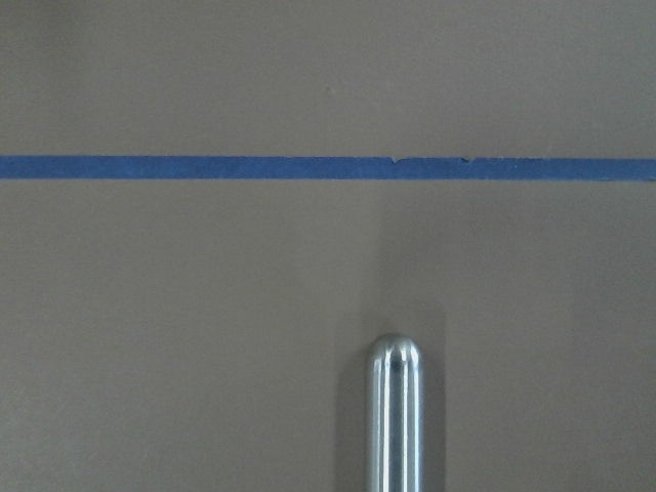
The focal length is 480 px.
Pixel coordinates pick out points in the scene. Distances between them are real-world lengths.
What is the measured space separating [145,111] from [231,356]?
103mm

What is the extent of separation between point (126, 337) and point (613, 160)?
209 mm

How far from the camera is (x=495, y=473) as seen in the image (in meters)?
0.199

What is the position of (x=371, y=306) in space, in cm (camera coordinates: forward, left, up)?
(19.3, -1.7, -2.4)

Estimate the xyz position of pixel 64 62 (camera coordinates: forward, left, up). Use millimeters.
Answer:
(185, 103, 73)

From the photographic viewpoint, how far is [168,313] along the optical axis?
19.2 centimetres

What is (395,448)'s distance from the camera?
18.5cm

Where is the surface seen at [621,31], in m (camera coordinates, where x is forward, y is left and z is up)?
(0.189, -0.117, 0.087)

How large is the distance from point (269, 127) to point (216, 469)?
0.464 ft

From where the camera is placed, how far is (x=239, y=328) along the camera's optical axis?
0.634ft

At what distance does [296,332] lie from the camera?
0.635 feet

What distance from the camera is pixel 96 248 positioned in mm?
190

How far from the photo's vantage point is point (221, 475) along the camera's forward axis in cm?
19.7

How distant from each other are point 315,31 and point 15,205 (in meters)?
0.137

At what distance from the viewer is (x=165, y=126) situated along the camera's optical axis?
188 millimetres

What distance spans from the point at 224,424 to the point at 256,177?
0.334ft

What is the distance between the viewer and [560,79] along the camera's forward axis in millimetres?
190

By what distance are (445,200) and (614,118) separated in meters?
0.076
